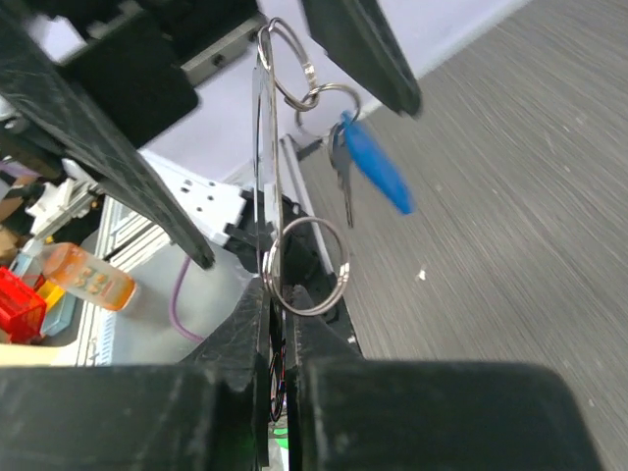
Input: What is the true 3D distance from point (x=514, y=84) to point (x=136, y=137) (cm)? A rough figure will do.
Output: 53cm
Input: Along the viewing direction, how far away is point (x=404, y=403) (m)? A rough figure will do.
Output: 0.03m
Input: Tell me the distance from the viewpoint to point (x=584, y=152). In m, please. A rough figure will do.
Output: 0.46m
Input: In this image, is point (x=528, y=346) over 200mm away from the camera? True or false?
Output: True
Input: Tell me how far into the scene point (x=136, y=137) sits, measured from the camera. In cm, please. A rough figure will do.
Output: 18cm
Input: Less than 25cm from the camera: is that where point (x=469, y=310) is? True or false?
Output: False
